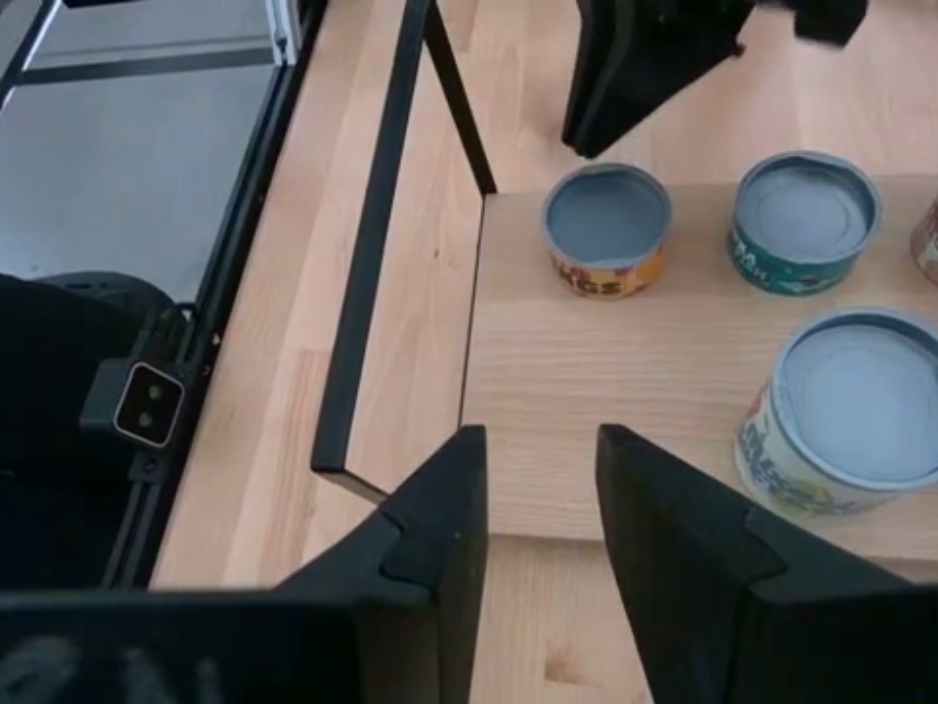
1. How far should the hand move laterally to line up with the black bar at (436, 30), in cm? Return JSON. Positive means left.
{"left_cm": 3.4}
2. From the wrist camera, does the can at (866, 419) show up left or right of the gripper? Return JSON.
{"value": "right"}
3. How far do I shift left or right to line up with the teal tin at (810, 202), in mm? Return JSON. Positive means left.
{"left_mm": -146}
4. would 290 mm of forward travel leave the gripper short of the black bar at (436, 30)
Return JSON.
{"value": false}
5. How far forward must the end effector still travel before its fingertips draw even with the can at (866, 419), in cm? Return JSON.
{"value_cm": 9.5}
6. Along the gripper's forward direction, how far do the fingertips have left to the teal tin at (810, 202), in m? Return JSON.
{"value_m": 0.221}
